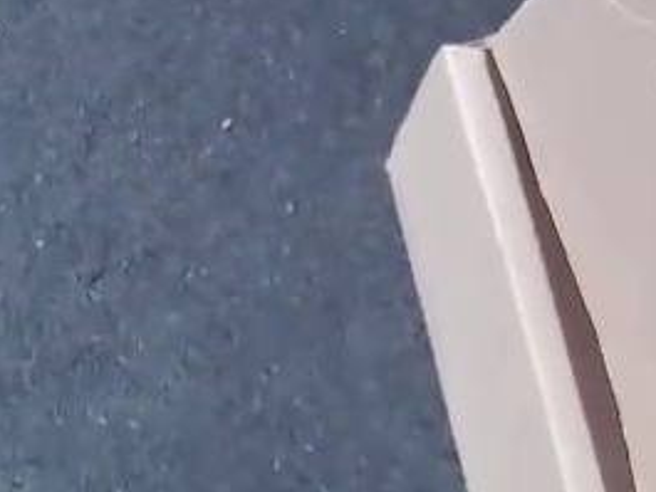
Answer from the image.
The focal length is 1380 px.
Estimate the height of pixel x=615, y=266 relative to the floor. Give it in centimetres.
10
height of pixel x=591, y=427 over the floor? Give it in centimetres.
9
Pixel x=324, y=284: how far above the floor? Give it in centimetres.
0
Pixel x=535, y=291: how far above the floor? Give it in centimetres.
9
